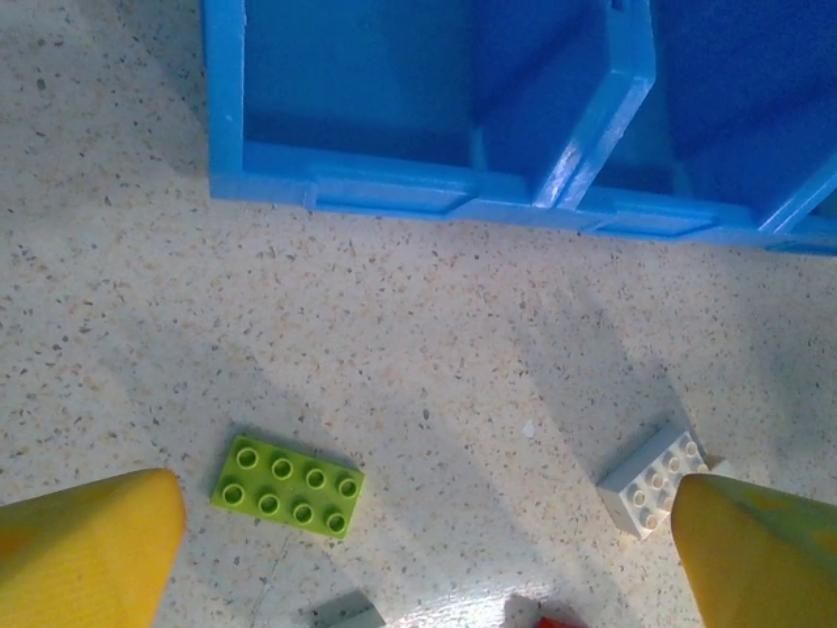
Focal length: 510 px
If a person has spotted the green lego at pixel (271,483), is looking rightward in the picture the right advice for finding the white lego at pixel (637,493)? yes
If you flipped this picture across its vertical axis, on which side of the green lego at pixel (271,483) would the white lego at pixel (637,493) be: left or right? left
